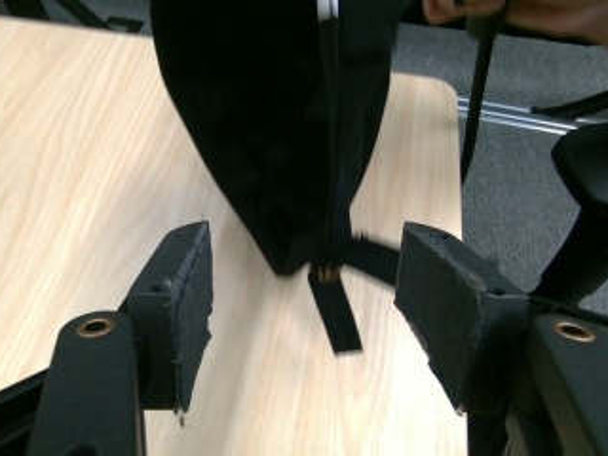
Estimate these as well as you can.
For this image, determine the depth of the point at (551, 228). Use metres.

1.219 m.

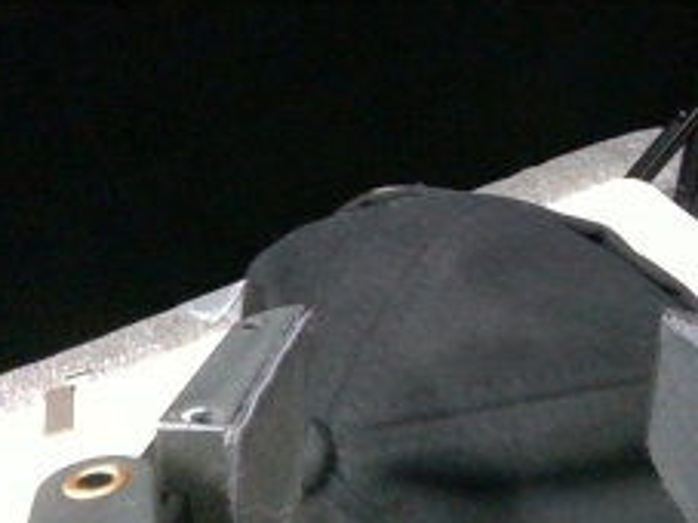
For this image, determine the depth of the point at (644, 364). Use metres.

0.143 m.

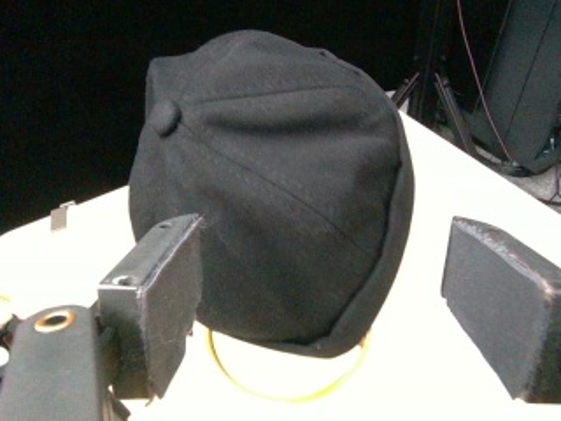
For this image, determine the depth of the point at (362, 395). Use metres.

0.313 m.

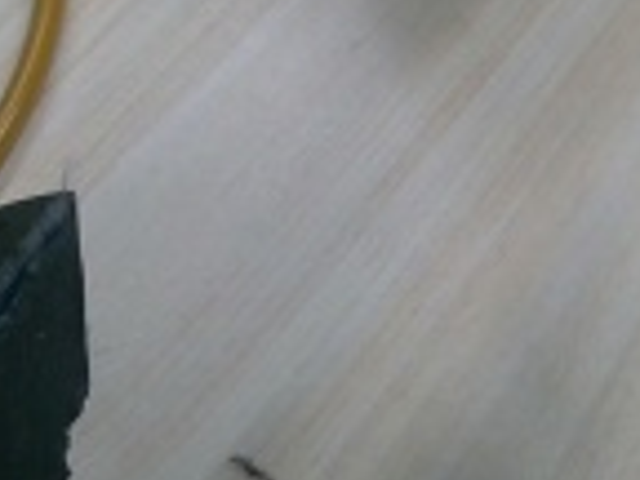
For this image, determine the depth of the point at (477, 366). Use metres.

0.145 m.

